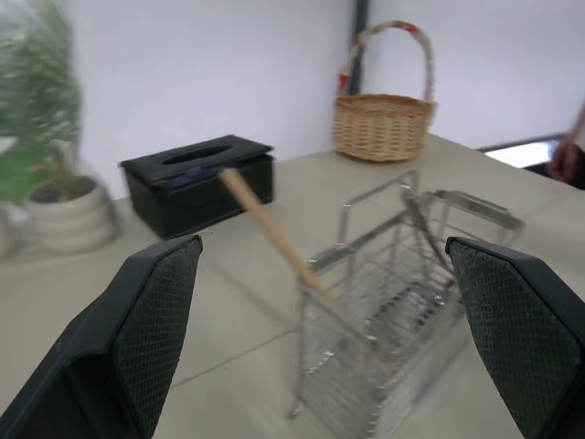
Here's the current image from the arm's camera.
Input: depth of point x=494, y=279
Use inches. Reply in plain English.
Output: I'd estimate 3.2 inches.
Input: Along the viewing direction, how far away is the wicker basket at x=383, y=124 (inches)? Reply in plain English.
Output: Its depth is about 26.5 inches.
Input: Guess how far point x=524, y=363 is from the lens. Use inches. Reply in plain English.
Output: It's roughly 2.8 inches from the lens.
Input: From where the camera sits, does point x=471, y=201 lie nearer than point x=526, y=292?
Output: No.
